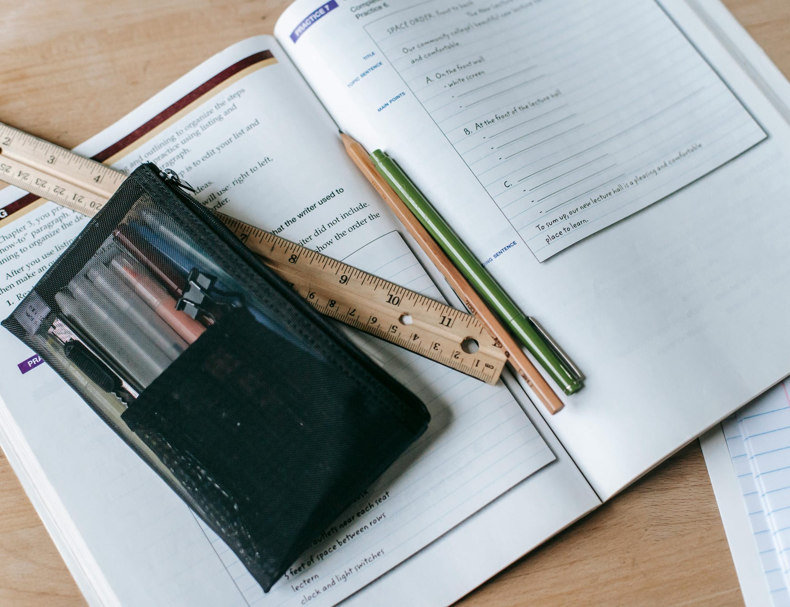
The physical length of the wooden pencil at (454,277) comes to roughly 166 millimetres.
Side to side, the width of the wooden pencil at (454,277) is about 6 millimetres.
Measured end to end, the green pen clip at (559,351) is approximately 39 millimetres.
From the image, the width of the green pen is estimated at 9 millimetres.
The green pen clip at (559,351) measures 4 millimetres across.
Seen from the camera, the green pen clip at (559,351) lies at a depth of 305 millimetres.
